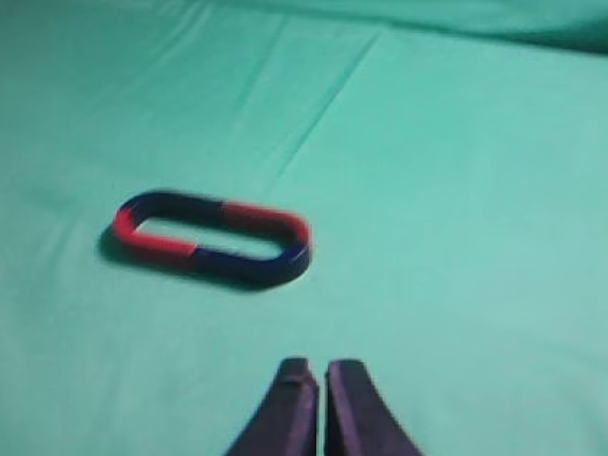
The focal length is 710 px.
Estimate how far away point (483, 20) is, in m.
0.702
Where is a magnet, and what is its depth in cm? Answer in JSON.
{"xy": [256, 263], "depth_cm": 50.6}
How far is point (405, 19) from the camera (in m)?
0.732
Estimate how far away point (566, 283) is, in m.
0.491
